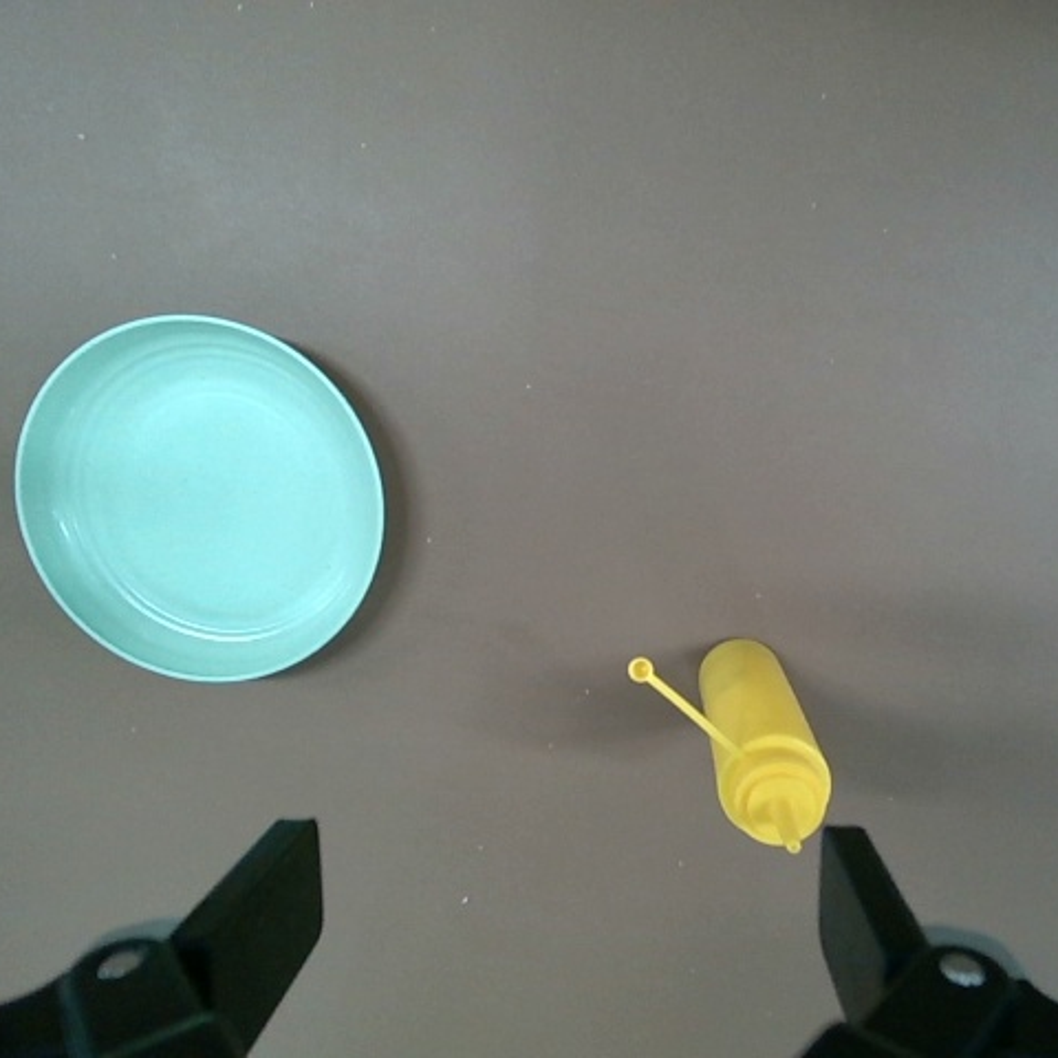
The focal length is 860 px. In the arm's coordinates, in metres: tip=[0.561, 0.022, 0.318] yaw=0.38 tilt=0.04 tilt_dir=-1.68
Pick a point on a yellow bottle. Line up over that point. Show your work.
Yellow bottle: pixel (772, 772)
Going straight down, the gripper lands at: (619, 553)
Gap right in the picture ≈ 0.064 m
Gap up in the picture ≈ -0.063 m
Picture right, in the arm's axes = (cos(yaw), sin(yaw)) = (cos(0.38), sin(0.38)) = (0.929, 0.371)
Picture up, in the arm's axes = (-sin(yaw), cos(yaw)) = (-0.371, 0.929)
Move = gap right × picture right + gap up × picture up = 0.064 × (0.929, 0.371) + (-0.063) × (-0.371, 0.929) = (0.083, -0.035) m
Goal = tip + move = (0.561, 0.022) + (0.083, -0.035) = (0.644, -0.013) m
Length of the move = √(0.083² + (-0.035)²) = 0.090 m
Lined up before moving (within 0.02 m)? 0.090 ≥ 0.02, so no
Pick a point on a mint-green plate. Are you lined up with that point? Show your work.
Mint-green plate: pixel (199, 494)
Going straight down, the gripper lands at: (619, 553)
Gap right in the picture ≈ -0.233 m
Gap up in the picture ≈ 0.037 m
Picture right, in the arm's axes = (cos(yaw), sin(yaw)) = (cos(0.38), sin(0.38)) = (0.929, 0.371)
Picture up, in the arm's axes = (-sin(yaw), cos(yaw)) = (-0.371, 0.929)
Move = gap right × picture right + gap up × picture up = -0.233 × (0.929, 0.371) + 0.037 × (-0.371, 0.929) = (-0.230, -0.052) m
Goal = tip + move = (0.561, 0.022) + (-0.230, -0.052) = (0.331, -0.030) m
Length of the move = √((-0.230)² + (-0.052)²) = 0.236 m
Lined up (within 0.02 m)? 0.236 ≥ 0.02, so no
